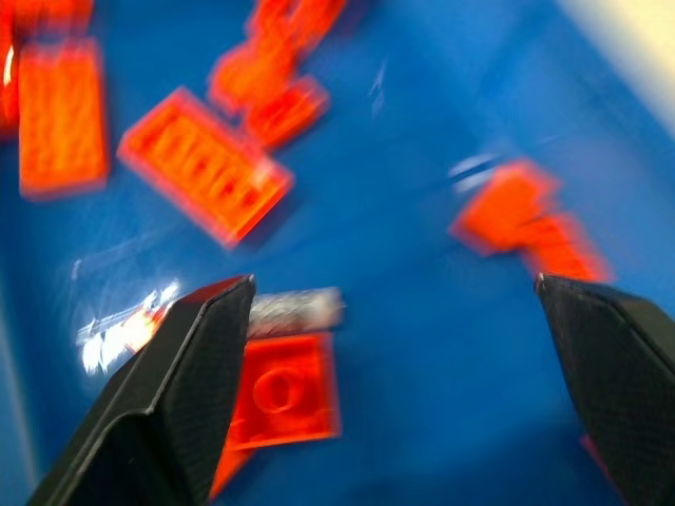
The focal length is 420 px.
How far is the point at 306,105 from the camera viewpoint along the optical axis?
0.566ft

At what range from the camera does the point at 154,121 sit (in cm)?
15.9

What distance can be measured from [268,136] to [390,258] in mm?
69

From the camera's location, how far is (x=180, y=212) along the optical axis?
159 millimetres

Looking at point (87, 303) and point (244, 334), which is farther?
point (87, 303)

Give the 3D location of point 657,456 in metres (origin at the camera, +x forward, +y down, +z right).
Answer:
(0.064, 0.032, 0.050)

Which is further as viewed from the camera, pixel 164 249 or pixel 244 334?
pixel 164 249

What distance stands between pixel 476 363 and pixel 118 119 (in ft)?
0.553

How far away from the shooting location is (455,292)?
0.510 feet

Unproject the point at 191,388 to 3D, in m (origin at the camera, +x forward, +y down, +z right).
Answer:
(0.066, 0.021, -0.022)

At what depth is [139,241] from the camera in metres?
0.155

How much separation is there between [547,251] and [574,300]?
74 mm

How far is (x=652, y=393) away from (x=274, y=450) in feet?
0.342

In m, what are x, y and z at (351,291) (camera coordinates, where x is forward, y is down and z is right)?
(0.153, 0.014, 0.007)

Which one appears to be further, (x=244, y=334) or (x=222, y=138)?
(x=222, y=138)

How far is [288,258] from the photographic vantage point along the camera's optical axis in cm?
15.7

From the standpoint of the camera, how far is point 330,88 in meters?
0.181

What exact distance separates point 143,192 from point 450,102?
5.22 inches

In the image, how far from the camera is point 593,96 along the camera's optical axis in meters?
0.130

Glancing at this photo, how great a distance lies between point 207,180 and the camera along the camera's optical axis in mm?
155

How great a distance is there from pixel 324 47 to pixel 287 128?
4.7 cm
